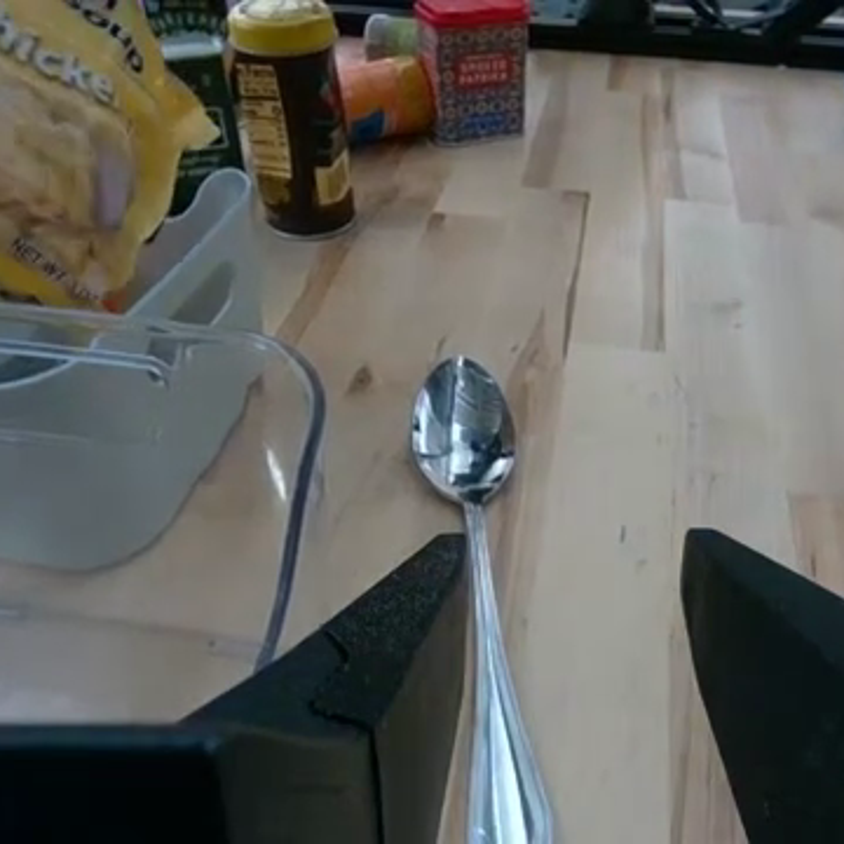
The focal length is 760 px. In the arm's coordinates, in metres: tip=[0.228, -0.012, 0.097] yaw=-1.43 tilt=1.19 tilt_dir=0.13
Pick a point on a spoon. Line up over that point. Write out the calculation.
Spoon: pixel (463, 434)
Going straight down, the gripper lands: below the picture
Error right in the picture ≈ -0.025 m
Error up in the picture ≈ 0.133 m
Picture right, in the arm's axes = (cos(yaw), sin(yaw)) = (cos(-1.43), sin(-1.43)) = (0.140, -0.990)
Picture up, in the arm's axes = (-sin(yaw), cos(yaw)) = (0.990, 0.140)
Move = error right × picture right + error up × picture up = -0.025 × (0.140, -0.990) + 0.133 × (0.990, 0.140) = (0.128, 0.043) m
New position = tip + move = (0.228, -0.012) + (0.128, 0.043) = (0.356, 0.031) m
Length of the move = √(0.128² + 0.043²) = 0.135 m
Lined up already (within 0.02 m)? 0.135 ≥ 0.02, so no
